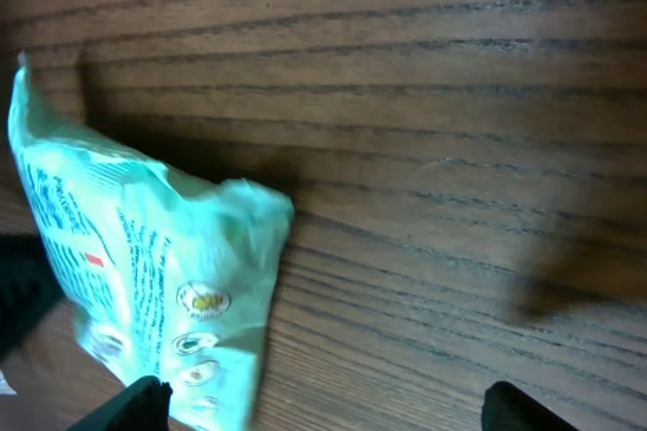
With a tolerance of 2.6 cm, is the gripper pointed at the green packet? (Y/N)
N
Along the approach direction, how far must the gripper still advance to reach the green packet?
Depth-wise, along the approach, the green packet lies in front of the fingers by 2.4 cm.
